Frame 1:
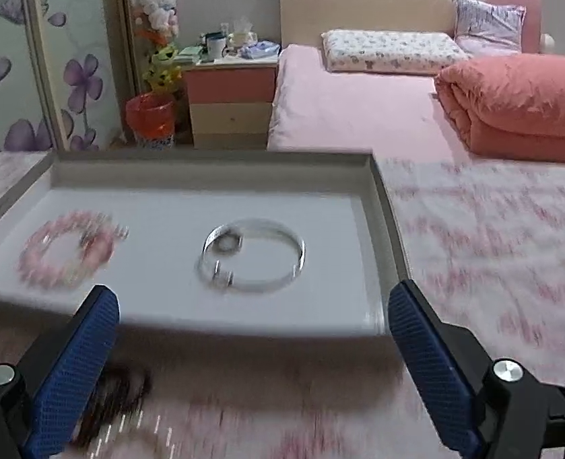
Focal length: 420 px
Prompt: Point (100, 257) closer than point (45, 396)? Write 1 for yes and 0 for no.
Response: 0

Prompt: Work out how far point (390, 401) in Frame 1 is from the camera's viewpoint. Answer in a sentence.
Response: In camera coordinates, point (390, 401) in Frame 1 has a depth of 20.5 cm.

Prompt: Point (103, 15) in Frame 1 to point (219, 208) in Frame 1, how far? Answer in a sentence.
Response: The distance from point (103, 15) in Frame 1 to point (219, 208) in Frame 1 is 193.5 cm.

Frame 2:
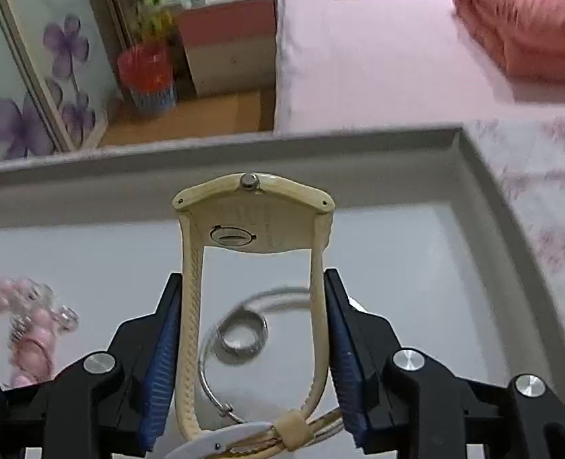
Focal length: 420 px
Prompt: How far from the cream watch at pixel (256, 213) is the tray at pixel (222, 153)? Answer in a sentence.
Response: The real-world distance between the tray at pixel (222, 153) and the cream watch at pixel (256, 213) is approximately 11.8 cm.

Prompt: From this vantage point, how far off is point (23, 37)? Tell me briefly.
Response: Point (23, 37) appears at a camera distance of 114.4 cm.

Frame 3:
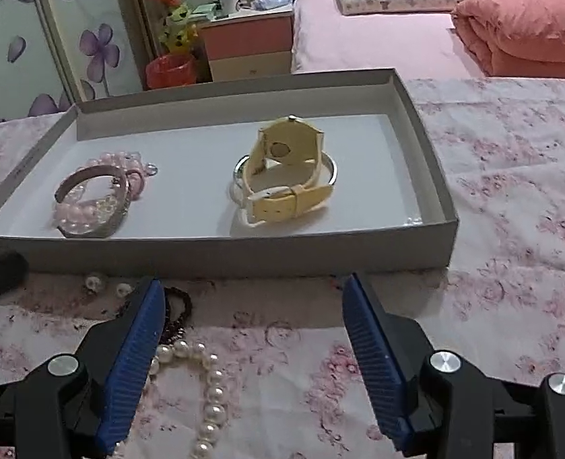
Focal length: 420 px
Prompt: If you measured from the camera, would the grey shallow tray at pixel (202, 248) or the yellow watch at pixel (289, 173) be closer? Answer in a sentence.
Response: Of the grey shallow tray at pixel (202, 248) and the yellow watch at pixel (289, 173), the one in front from the camera's view is the grey shallow tray.

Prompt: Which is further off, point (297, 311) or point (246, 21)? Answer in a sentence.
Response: Of point (297, 311) and point (246, 21), the more distant from the viewpoint is point (246, 21).

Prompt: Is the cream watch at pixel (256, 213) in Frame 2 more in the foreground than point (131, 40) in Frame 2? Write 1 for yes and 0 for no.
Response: 1

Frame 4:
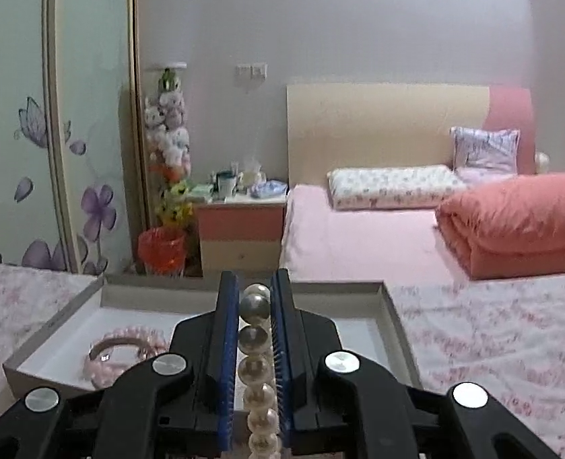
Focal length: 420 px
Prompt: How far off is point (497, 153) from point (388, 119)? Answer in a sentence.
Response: A straight line from point (388, 119) to point (497, 153) would be 65.1 cm long.

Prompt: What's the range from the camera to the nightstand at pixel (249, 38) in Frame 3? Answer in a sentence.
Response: Looking through the camera, the nightstand at pixel (249, 38) in Frame 3 is about 179.6 cm away.

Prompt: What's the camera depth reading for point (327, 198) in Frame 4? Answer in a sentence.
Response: Along the camera's viewing axis, point (327, 198) in Frame 4 is 204.8 cm out.

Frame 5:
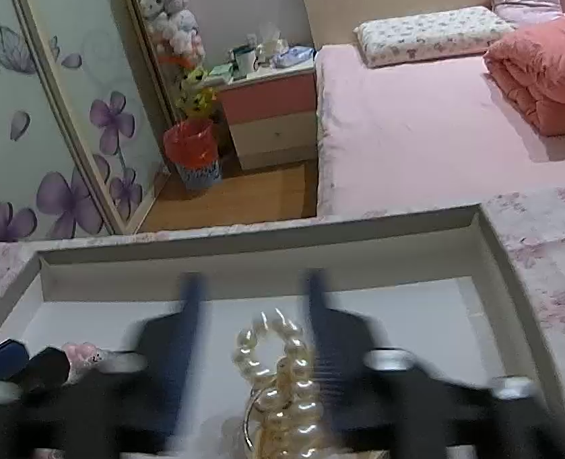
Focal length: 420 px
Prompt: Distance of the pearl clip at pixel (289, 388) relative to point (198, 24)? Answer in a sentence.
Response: The pearl clip at pixel (289, 388) lies at a distance from point (198, 24) of about 211.4 cm.

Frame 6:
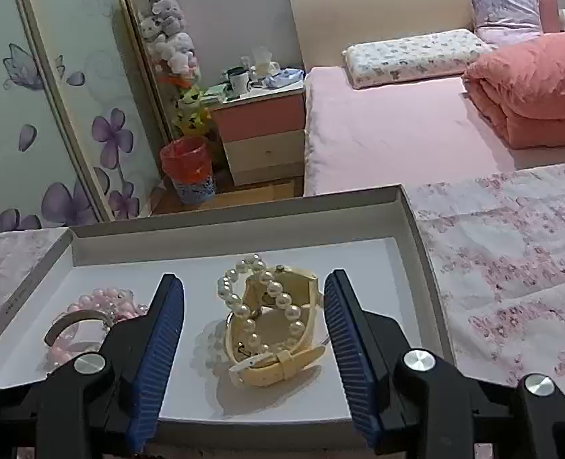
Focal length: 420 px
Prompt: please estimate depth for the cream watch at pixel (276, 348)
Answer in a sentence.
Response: Seen from the camera, the cream watch at pixel (276, 348) lies at a depth of 23.8 cm.

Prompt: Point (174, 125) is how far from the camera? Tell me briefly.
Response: The image puts point (174, 125) at a depth of 219.3 cm.

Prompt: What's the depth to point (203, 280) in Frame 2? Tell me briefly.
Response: The depth of point (203, 280) in Frame 2 is 19.3 cm.

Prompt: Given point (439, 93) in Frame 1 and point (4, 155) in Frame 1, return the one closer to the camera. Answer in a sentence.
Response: In the depth comparison of point (439, 93) in Frame 1 and point (4, 155) in Frame 1, the closer one is point (4, 155) in Frame 1.

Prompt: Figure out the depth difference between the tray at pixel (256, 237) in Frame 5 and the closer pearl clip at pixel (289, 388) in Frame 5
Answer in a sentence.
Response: Depth-wise, the tray at pixel (256, 237) in Frame 5 exceeds the pearl clip at pixel (289, 388) in Frame 5 by 10.1 cm.

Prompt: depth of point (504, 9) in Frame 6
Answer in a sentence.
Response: Judging by eye, point (504, 9) in Frame 6 is 162.6 cm from the camera.

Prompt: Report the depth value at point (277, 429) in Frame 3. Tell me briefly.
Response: Point (277, 429) in Frame 3 sits 16.6 cm from the camera.

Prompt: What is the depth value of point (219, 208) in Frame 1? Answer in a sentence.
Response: The estimated depth of point (219, 208) in Frame 1 from the camera is 35.3 cm.

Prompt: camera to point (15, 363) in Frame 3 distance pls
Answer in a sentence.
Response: The distance from the camera to point (15, 363) in Frame 3 is 19.7 cm.

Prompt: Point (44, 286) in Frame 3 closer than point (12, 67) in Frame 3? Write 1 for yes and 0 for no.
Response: 1

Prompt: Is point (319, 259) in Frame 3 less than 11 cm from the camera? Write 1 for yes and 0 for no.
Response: 0

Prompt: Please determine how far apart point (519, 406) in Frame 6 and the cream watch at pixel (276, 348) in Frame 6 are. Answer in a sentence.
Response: The estimated distance from the cream watch at pixel (276, 348) in Frame 6 to point (519, 406) in Frame 6 is 18.0 cm.

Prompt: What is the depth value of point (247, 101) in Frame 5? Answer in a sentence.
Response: Point (247, 101) in Frame 5 lies at roughly 180.0 cm from the camera.

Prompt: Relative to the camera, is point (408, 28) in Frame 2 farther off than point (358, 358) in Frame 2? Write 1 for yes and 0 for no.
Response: 1

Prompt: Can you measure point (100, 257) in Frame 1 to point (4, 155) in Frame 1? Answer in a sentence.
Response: The actual distance between point (100, 257) in Frame 1 and point (4, 155) in Frame 1 is close to 30.4 cm.

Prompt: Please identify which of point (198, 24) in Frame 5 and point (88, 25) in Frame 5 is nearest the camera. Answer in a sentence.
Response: When point (198, 24) in Frame 5 and point (88, 25) in Frame 5 are compared by distance to the camera, the closer is point (88, 25) in Frame 5.

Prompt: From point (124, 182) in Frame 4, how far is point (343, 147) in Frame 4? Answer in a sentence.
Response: The 3D distance between point (124, 182) in Frame 4 and point (343, 147) in Frame 4 comes to 120.9 cm.

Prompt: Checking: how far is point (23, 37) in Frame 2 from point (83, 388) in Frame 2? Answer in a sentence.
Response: As the crow flies, point (23, 37) in Frame 2 to point (83, 388) in Frame 2 is 155.3 cm.

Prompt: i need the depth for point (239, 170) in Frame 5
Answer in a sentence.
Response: In camera coordinates, point (239, 170) in Frame 5 has a depth of 204.2 cm.

